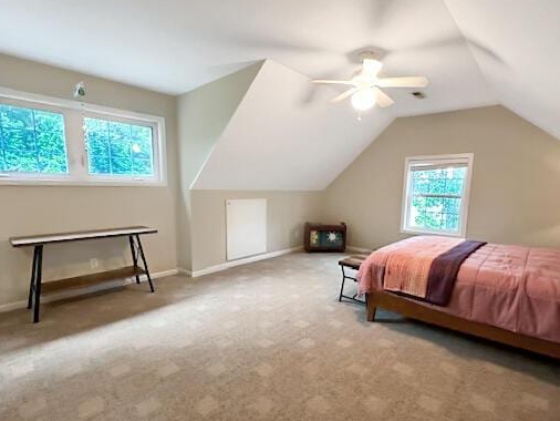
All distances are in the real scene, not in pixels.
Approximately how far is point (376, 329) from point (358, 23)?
2.51 metres

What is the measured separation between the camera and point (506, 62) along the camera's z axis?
2.24 meters

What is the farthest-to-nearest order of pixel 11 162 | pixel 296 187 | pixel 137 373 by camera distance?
pixel 296 187, pixel 11 162, pixel 137 373

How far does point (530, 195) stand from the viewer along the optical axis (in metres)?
3.72

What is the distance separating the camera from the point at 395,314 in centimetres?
277

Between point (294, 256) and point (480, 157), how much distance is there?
3330mm

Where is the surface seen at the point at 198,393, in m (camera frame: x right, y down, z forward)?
(-0.50, 1.14, 1.69)

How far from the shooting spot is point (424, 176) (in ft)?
15.4

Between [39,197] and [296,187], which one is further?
[296,187]

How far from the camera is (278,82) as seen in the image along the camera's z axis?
311 centimetres

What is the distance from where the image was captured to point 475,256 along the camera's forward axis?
2.52 meters

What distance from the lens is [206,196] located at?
158 inches

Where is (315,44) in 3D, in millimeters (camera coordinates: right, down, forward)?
(318, -1422, 2477)

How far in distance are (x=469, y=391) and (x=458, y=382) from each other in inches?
3.3

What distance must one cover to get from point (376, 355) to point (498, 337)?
927mm

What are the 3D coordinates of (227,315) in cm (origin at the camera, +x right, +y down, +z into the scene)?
(-52, 105, 274)

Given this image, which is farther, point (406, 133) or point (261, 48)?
point (406, 133)

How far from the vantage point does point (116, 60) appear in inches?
112

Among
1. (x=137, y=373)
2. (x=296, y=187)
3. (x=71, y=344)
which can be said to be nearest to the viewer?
(x=137, y=373)

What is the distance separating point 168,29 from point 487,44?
244 centimetres

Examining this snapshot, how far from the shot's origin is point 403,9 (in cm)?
195

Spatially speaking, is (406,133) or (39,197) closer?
(39,197)

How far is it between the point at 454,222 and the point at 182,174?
169 inches
